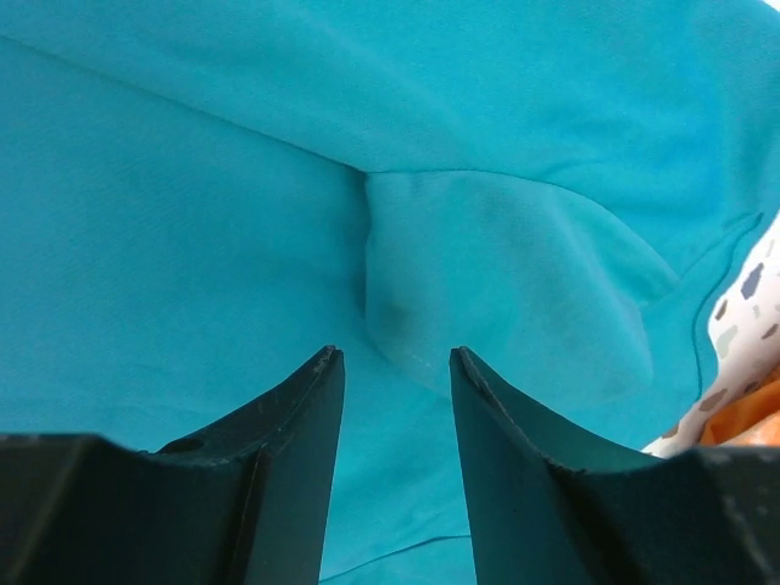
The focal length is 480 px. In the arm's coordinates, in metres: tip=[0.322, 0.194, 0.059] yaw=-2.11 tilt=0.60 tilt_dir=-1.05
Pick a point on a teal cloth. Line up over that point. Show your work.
Teal cloth: at (248, 183)
Spot straight below the gripper: (359, 307)
Gap right in the image ≈ -0.037 m
Gap up in the image ≈ 0.050 m
Image right, in the arm's axes = (cos(yaw), sin(yaw)) = (cos(-2.11), sin(-2.11)) = (-0.513, -0.858)
Image up, in the arm's axes = (-sin(yaw), cos(yaw)) = (0.858, -0.513)
Move = gap right × image right + gap up × image up = -0.037 × (-0.513, -0.858) + 0.050 × (0.858, -0.513) = (0.062, 0.006) m
Target = tip + move = (0.322, 0.194) + (0.062, 0.006) = (0.384, 0.200) m
Distance to move = √(0.062² + 0.006²) = 0.062 m
Lined up already (within 0.02 m)? 0.062 ≥ 0.02, so no
